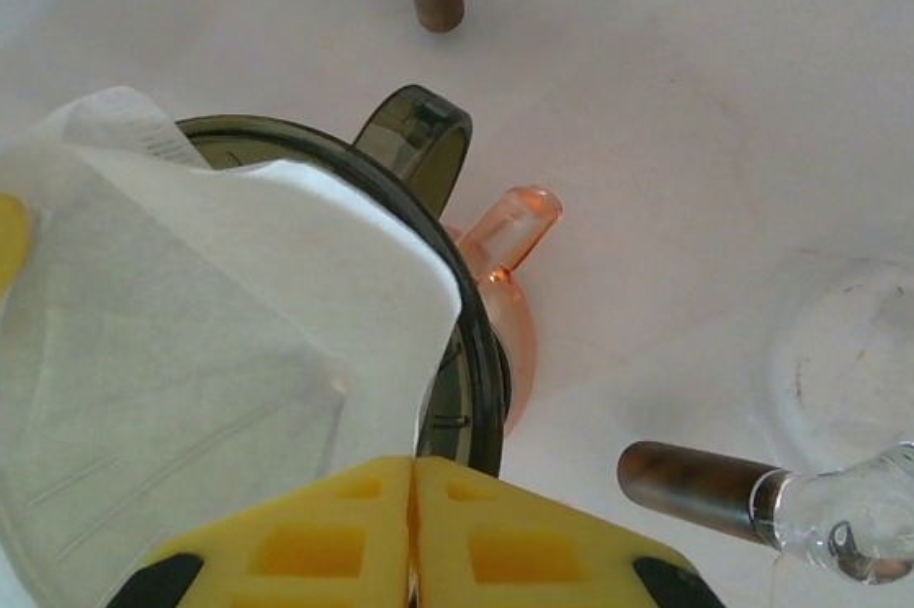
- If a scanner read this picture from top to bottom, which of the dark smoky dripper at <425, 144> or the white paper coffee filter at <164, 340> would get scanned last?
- The white paper coffee filter.
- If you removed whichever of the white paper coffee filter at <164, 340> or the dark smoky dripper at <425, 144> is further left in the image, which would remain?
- The dark smoky dripper.
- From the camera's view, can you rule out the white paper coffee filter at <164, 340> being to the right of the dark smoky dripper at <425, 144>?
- Yes.
